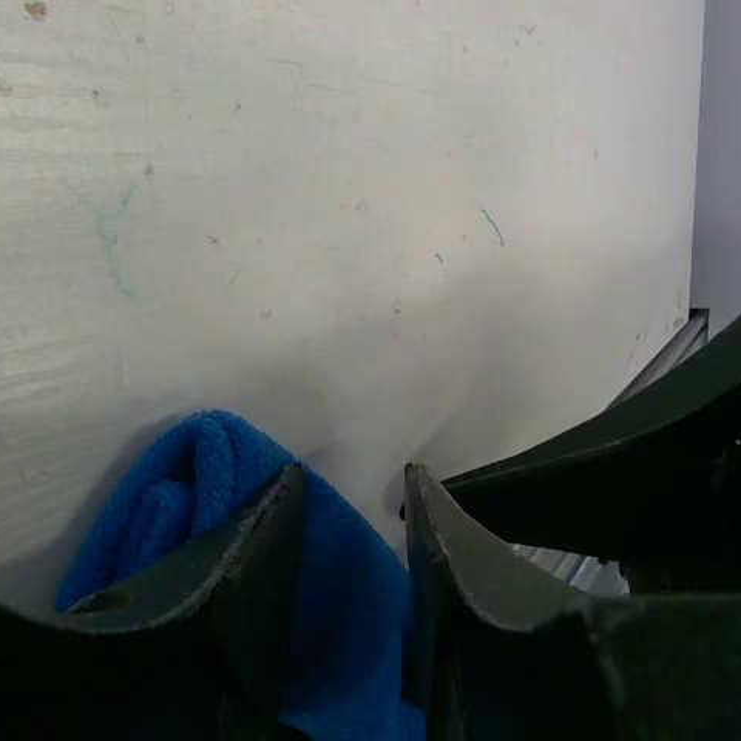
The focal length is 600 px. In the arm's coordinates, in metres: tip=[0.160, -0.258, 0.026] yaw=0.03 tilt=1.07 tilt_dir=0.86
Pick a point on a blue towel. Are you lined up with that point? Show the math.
Blue towel: at (213, 459)
Where the gripper would land if lowered vertically: (329, 468)
Error right in the image ≈ -0.036 m
Error up in the image ≈ 0.010 m
Image right, in the arm's axes = (cos(yaw), sin(yaw)) = (cos(0.03), sin(0.03)) = (1.000, 0.030)
Image up, in the arm's axes = (-sin(yaw), cos(yaw)) = (-0.030, 1.000)
Move = error right × image right + error up × image up = -0.036 × (1.000, 0.030) + 0.010 × (-0.030, 1.000) = (-0.036, 0.009) m
Goal = tip + move = (0.160, -0.258) + (-0.036, 0.009) = (0.124, -0.249) m
Distance to move = √((-0.036)² + 0.009²) = 0.037 m
Lined up (within 0.02 m)? 0.037 ≥ 0.02, so no
